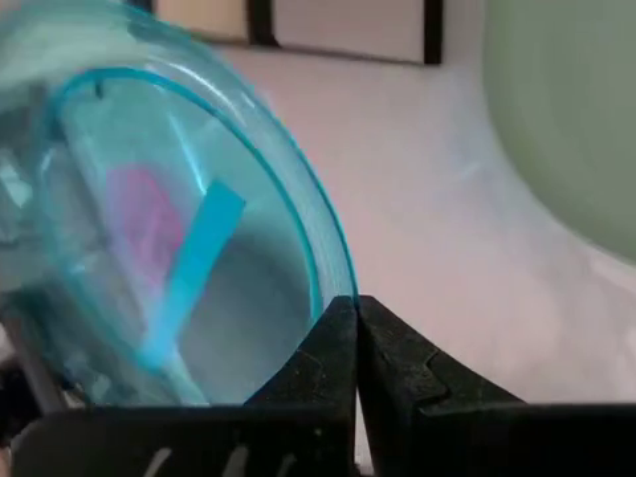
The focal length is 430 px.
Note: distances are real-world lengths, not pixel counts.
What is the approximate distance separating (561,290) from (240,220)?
18.9 centimetres

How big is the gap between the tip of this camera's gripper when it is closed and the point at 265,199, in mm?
53

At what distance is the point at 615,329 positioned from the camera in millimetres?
224

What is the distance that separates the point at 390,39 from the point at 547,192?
0.13 metres

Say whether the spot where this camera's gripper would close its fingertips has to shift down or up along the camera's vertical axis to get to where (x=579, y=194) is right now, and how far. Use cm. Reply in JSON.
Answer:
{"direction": "up", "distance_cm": 4.3}

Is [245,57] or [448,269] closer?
[448,269]

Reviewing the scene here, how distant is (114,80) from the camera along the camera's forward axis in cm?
14.6

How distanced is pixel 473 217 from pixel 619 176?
7.5cm

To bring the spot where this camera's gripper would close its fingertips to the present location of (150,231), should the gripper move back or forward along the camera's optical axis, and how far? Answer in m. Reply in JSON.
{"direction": "forward", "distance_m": 0.052}

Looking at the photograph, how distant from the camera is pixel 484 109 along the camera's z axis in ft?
0.77

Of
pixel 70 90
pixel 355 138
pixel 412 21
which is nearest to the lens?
pixel 70 90

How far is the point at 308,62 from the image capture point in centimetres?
30.2

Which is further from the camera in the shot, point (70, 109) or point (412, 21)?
point (412, 21)

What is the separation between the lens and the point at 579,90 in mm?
205

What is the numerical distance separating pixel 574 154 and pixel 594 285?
0.07 meters

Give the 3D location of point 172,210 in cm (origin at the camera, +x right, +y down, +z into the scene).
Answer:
(-5.2, -1.0, 15.4)

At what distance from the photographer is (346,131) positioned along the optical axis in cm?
29.7

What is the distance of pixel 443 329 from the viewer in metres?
0.29

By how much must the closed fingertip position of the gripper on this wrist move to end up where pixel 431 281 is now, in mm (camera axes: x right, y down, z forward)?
(64, 8, 175)

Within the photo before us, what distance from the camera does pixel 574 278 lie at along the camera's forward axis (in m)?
0.23

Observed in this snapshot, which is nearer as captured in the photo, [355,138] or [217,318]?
[217,318]

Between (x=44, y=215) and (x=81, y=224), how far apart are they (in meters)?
0.02

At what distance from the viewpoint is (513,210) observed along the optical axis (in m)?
0.24

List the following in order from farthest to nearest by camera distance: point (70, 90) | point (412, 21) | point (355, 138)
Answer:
point (355, 138), point (412, 21), point (70, 90)

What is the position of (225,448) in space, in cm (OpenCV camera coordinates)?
(-0.7, 1.7, 3.5)

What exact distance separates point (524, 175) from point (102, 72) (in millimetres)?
200

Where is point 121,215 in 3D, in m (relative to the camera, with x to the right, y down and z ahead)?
(-0.075, -0.009, 0.164)
